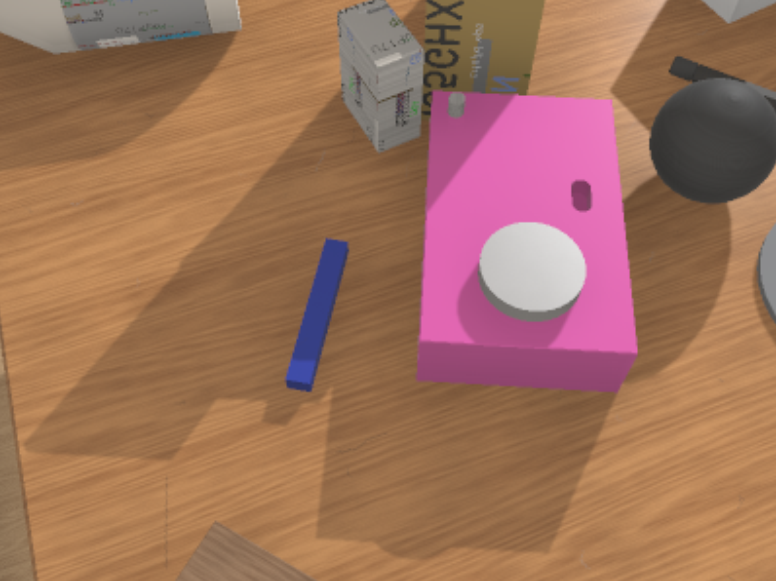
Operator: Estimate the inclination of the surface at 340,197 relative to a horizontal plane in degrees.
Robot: 0
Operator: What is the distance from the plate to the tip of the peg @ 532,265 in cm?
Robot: 0.8
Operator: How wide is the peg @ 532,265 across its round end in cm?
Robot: 4.2
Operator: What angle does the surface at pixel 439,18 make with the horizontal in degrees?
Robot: 90
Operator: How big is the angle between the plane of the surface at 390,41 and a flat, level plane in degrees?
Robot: 0
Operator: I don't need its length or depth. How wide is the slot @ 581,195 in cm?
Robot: 0.9
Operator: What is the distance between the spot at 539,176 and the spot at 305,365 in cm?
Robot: 12.9
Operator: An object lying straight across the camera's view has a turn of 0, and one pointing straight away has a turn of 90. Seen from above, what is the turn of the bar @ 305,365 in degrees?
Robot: 79
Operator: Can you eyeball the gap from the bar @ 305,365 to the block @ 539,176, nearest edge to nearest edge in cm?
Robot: 3.4
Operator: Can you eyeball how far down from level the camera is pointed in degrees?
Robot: 59
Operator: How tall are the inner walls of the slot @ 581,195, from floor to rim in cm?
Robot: 0.9
